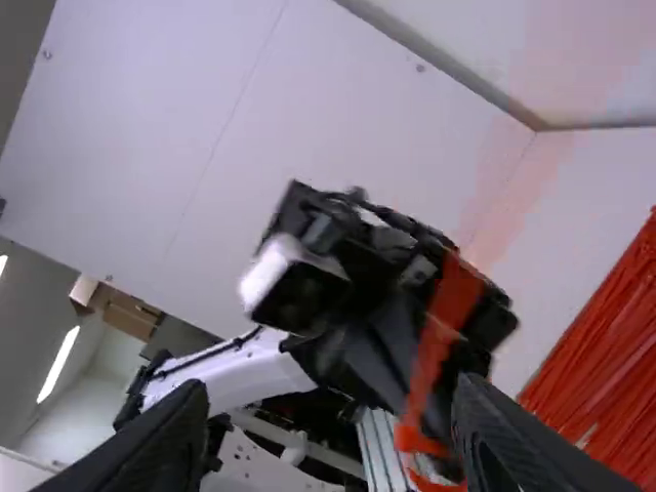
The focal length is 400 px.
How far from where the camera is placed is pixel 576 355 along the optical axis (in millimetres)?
525

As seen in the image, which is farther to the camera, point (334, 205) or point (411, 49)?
point (411, 49)

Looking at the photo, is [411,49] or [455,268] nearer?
[455,268]

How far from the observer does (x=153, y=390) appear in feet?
1.339

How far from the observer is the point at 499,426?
0.231 ft

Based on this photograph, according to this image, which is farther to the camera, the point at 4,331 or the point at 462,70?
the point at 4,331

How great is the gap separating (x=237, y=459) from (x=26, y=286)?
3688 millimetres

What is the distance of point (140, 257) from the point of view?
35.28 inches

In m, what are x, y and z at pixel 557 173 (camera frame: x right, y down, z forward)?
(0.432, -0.146, 0.758)

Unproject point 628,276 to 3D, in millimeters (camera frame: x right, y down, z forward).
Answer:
(383, 33, 508)

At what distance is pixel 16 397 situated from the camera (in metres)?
3.677

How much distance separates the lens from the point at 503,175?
0.898m

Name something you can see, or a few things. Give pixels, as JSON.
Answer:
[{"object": "tie", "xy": [443, 313]}]

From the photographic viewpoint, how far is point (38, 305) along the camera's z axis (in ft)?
11.507

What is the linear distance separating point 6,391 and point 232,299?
12.663ft

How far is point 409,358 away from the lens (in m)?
0.185

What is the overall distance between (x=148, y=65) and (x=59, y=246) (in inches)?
17.28

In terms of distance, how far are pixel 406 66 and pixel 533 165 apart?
1.111 feet
